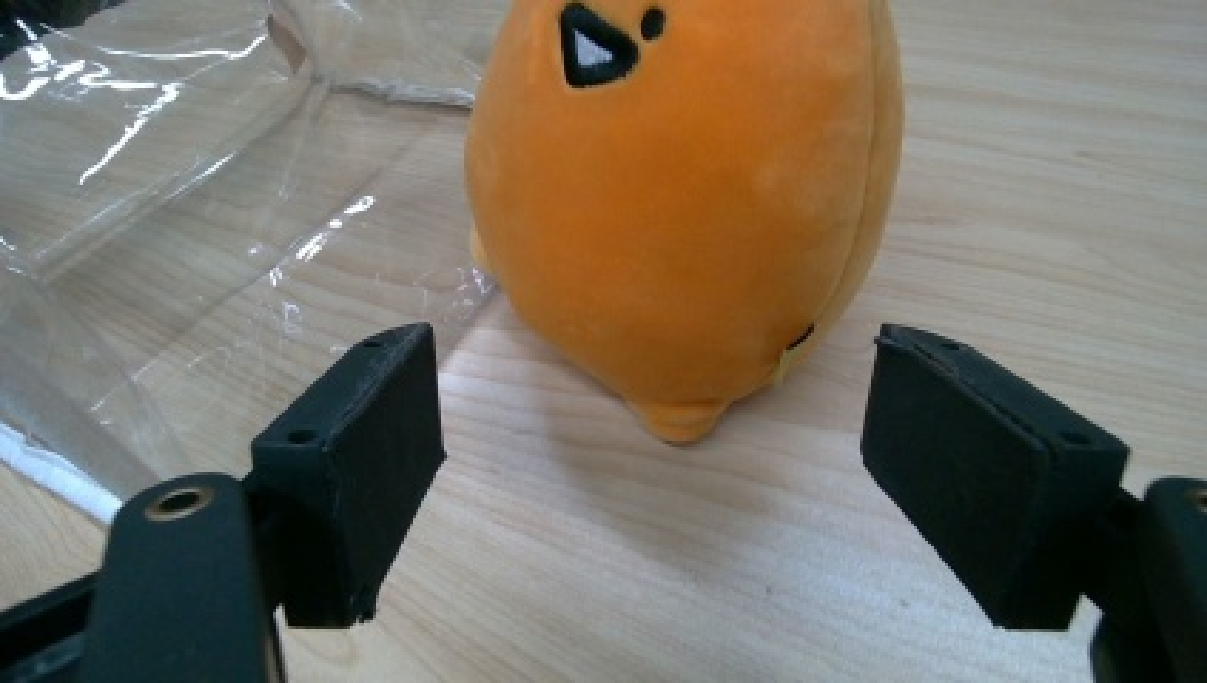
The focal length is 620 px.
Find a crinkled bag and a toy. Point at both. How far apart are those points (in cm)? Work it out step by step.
Crinkled bag: pixel (172, 172), depth ≈ 32.6 cm
Toy: pixel (684, 200), depth ≈ 12.9 cm
Gap across the image ≈ 25.3 cm
Depth gap = 32.6 - 12.9 = 19.7 cm
Distance = √(gap across the image² + depth gap²) = √(25.3² + 19.7²) = 32.1 cm
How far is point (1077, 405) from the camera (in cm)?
18.6
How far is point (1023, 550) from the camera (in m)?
0.07
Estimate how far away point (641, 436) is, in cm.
19.5
